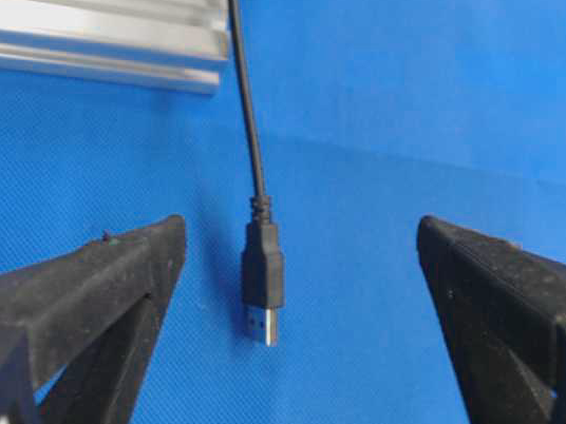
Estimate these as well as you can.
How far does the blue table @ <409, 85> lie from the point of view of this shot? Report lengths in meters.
0.268 meters
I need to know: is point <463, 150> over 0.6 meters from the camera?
no
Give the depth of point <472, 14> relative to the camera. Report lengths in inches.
11.3 inches
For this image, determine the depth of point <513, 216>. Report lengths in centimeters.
26.4 centimeters
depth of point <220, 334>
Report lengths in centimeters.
22.2 centimeters
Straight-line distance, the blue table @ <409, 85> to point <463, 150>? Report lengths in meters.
0.033 meters
